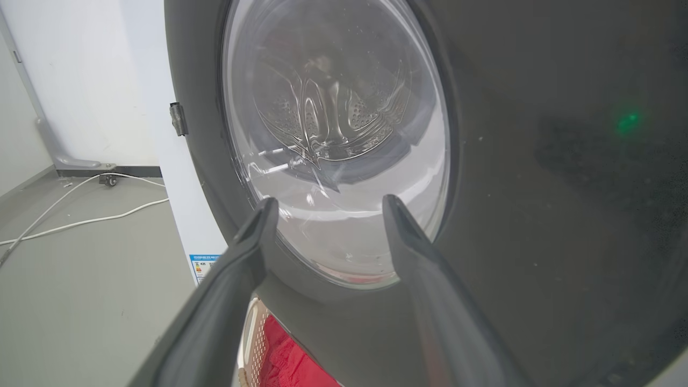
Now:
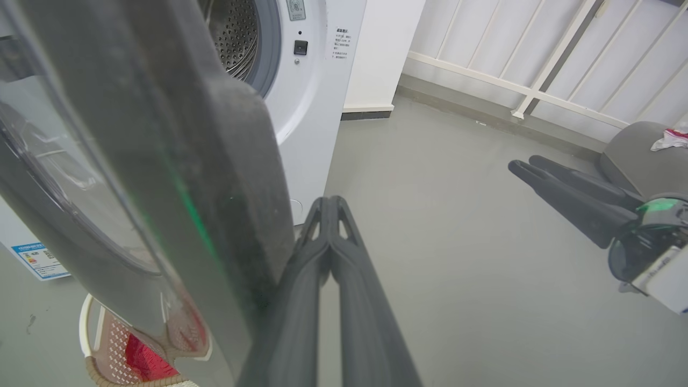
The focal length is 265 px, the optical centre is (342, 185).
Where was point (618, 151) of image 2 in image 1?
out of view
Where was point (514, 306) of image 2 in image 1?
out of view
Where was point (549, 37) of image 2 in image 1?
out of view
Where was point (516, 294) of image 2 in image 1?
out of view
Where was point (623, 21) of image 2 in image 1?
out of view
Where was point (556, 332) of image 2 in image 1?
out of view
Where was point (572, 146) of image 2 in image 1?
out of view
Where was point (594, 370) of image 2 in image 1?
out of view
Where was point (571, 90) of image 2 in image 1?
out of view
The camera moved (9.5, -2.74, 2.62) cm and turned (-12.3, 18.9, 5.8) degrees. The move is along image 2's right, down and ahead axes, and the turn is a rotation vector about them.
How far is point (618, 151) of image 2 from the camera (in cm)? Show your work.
Same point in image 1: out of view, so can't triangulate
Estimated depth ≈ 146.6 cm
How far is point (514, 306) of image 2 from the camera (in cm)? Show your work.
Same point in image 1: out of view, so can't triangulate
Estimated depth ≈ 70.5 cm
